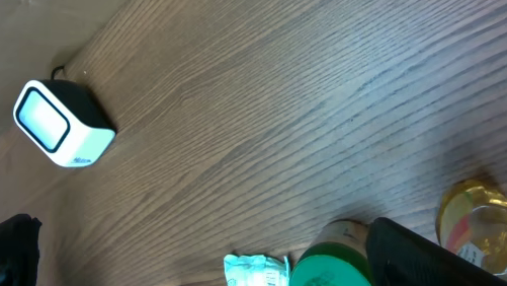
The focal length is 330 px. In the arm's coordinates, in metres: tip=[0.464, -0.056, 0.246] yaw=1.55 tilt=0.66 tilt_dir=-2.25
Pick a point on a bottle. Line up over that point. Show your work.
Bottle: pixel (484, 234)
Where the gripper would land: (352, 142)
Error right in the picture ≈ 0.088 m
Error up in the picture ≈ -0.041 m
Picture right, in the arm's axes = (cos(yaw), sin(yaw)) = (cos(1.55), sin(1.55)) = (0.021, 1.000)
Picture up, in the arm's axes = (-sin(yaw), cos(yaw)) = (-1.000, 0.021)
Move = error right × picture right + error up × picture up = 0.088 × (0.021, 1.000) + (-0.041) × (-1.000, 0.021) = (0.043, 0.087) m
Goal = tip + move = (0.464, -0.056) + (0.043, 0.087) = (0.507, 0.031) m
Length of the move = √(0.043² + 0.087²) = 0.097 m
Lined up already (within 0.02 m)? 0.097 ≥ 0.02, so no
